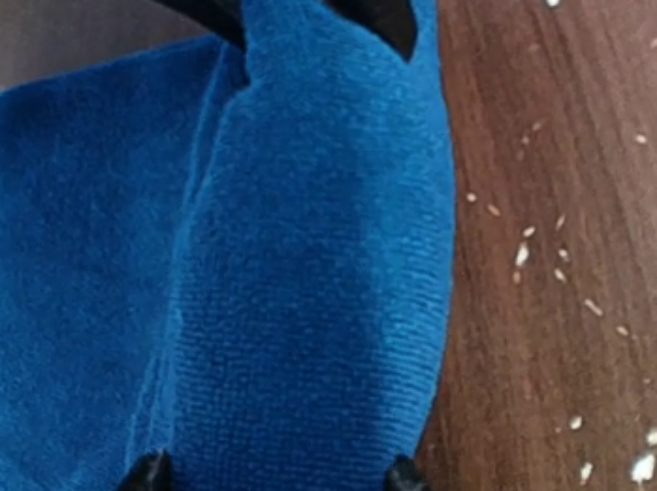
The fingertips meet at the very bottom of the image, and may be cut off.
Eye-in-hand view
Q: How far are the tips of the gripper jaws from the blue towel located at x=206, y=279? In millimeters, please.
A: 36 millimetres
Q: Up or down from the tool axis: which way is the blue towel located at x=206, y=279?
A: up
